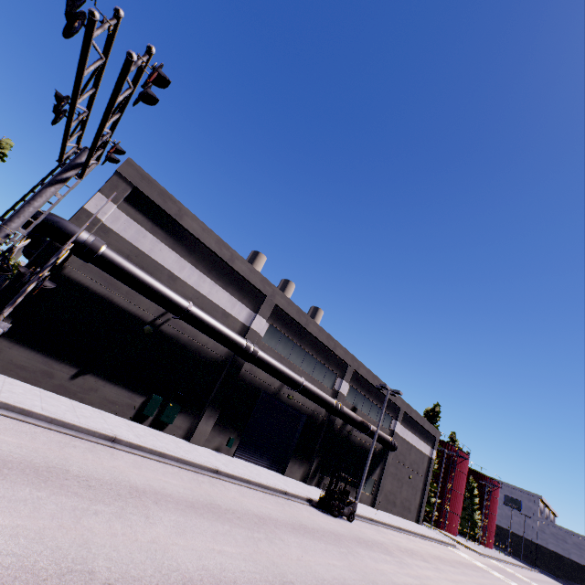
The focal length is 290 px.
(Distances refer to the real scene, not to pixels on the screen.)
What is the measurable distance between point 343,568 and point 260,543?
3.48m

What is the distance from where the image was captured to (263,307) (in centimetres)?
2019

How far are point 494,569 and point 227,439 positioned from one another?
32.4 m

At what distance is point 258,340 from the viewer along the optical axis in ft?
65.9

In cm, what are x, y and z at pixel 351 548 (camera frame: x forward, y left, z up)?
(1255, -253, -1100)

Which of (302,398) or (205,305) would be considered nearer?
(205,305)

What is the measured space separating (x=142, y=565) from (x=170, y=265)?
13.4m

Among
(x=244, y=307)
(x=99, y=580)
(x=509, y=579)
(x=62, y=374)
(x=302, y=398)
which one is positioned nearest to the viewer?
(x=99, y=580)

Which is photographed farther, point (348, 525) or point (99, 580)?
point (348, 525)

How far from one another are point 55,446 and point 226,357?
10416 mm

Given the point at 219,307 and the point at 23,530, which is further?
the point at 219,307

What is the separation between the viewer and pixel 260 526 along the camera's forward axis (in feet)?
32.7

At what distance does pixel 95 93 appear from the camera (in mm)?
8594

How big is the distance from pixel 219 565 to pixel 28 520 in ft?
12.7

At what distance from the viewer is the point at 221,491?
11.7 m

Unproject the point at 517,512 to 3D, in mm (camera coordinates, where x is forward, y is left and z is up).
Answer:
(77750, -59892, -58434)

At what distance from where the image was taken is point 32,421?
909 cm

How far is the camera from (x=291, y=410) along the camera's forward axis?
73.1ft

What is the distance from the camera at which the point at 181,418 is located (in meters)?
16.4

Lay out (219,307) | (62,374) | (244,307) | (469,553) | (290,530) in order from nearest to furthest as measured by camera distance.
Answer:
(290,530) → (62,374) → (219,307) → (244,307) → (469,553)

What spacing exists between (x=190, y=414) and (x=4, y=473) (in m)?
11.4

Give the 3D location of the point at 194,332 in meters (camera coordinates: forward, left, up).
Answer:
(17.08, 5.74, -2.32)

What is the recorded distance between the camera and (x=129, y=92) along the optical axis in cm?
775
